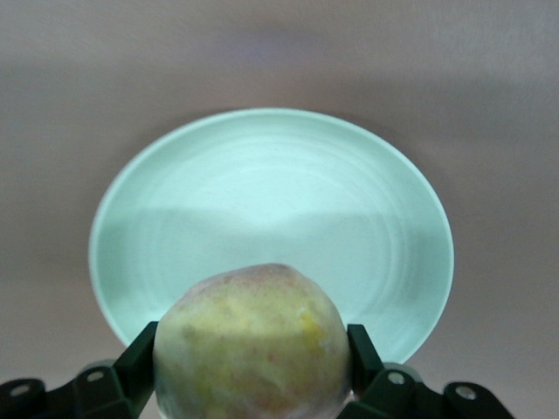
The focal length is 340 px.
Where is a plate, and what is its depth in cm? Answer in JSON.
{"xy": [301, 189], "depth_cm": 20.9}
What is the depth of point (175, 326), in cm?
12.5
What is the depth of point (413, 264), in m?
0.224
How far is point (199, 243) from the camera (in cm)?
22.4
